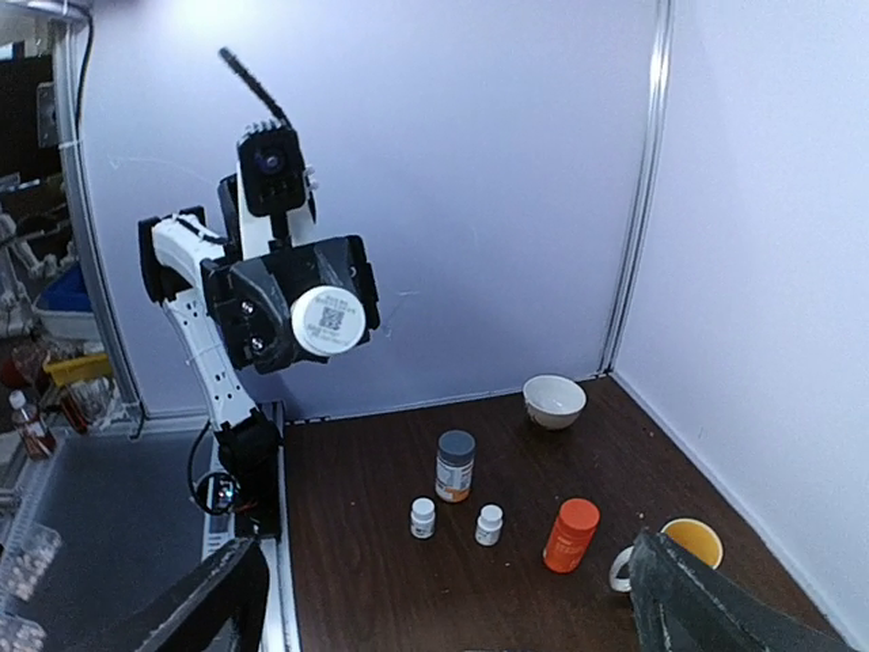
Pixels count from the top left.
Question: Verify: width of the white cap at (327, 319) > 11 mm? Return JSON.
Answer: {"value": true}

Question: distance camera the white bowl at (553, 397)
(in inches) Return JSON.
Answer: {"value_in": 33.2}

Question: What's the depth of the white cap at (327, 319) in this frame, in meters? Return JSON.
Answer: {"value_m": 0.172}

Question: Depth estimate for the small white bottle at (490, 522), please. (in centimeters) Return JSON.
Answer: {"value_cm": 57.6}

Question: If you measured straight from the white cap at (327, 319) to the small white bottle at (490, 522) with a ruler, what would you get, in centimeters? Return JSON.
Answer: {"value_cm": 49.7}

